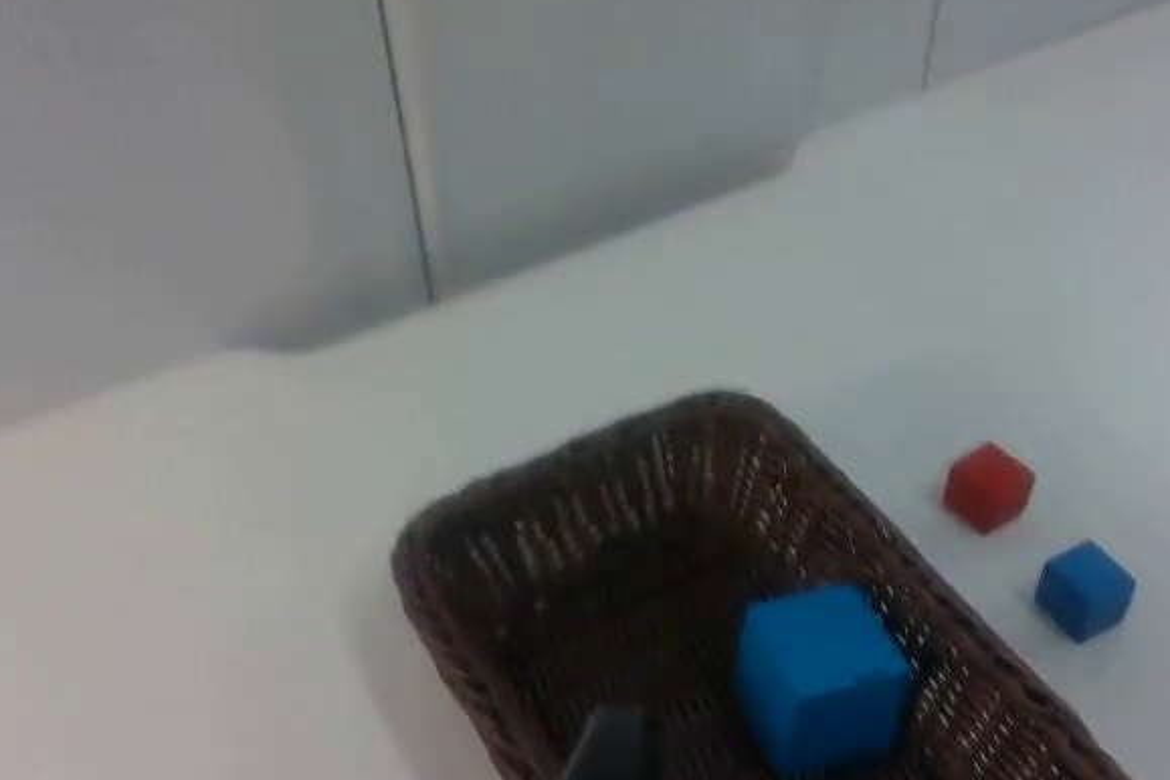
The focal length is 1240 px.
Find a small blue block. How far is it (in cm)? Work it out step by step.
Location: (825, 677)
Edge pixels: (803, 594), (845, 763)
Size in the image = sqrt((845 - 803)^2 + (763 - 594)^2) = 174 px
Physical size: about 6.9 cm
Distance from the camera = focal length * physical size / size in the image = 1240 * 6.9 / 174 = 49.2 cm
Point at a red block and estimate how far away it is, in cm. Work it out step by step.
Location: (987, 485)
Edge pixels: (957, 463), (1020, 513)
Size in the image = sqrt((1020 - 957)^2 + (513 - 463)^2) = 80 px
Physical size: about 3.8 cm
Distance from the camera = focal length * physical size / size in the image = 1240 * 3.8 / 80 = 58.9 cm
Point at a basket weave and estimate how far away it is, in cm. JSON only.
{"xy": [587, 576], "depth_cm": 57.8}
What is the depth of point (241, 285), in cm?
69.4
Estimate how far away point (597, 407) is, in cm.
68.1
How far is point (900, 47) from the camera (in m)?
0.884
